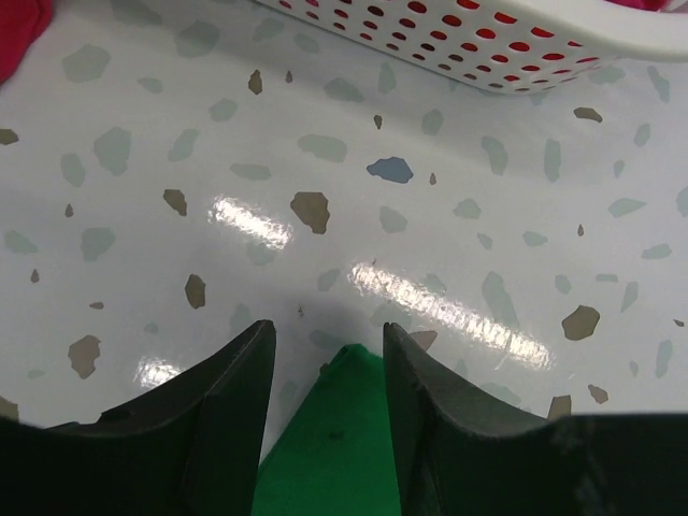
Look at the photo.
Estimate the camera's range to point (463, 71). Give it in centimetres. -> Approx. 16.3 cm
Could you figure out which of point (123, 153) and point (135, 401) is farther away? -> Point (123, 153)
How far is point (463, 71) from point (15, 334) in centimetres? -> Approx. 20.5 cm
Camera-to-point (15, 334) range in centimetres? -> Approx. 16.4 cm
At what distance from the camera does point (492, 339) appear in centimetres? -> Approx. 18.3 cm
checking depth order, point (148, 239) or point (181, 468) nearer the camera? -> Point (181, 468)
